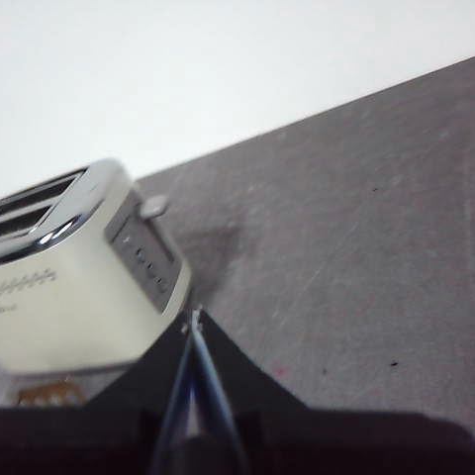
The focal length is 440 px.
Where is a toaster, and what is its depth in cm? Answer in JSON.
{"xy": [62, 277], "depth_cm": 38.8}
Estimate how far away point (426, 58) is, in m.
0.659
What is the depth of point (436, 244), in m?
0.404
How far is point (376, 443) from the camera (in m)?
0.053
